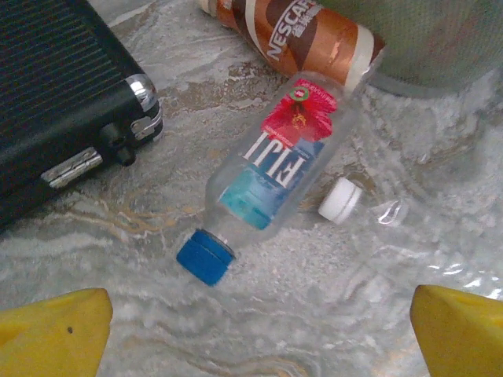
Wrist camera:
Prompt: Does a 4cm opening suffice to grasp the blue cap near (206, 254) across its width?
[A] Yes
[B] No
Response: [A]

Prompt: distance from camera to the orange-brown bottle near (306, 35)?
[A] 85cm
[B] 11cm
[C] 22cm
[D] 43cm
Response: [C]

